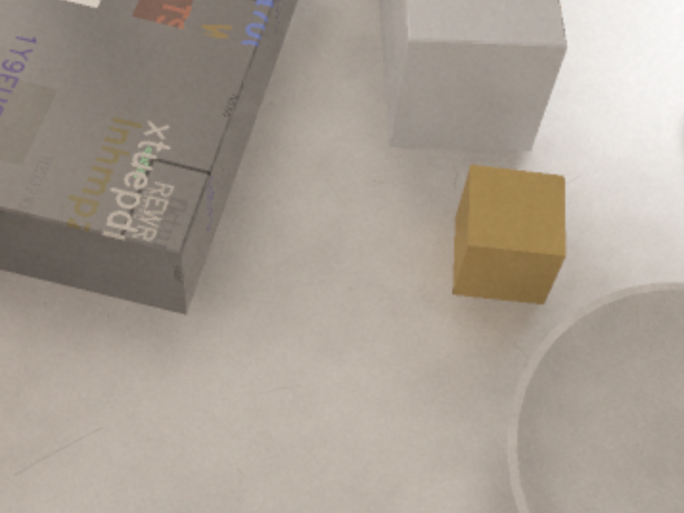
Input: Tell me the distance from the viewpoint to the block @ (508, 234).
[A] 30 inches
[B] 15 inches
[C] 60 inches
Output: [B]
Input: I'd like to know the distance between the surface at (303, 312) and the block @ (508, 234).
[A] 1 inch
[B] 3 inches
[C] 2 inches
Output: [B]
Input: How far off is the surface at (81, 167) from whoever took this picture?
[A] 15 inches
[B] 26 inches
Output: [A]
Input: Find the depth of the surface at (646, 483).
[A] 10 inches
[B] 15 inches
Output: [B]
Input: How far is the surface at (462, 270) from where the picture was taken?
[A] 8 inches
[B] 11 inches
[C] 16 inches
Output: [C]
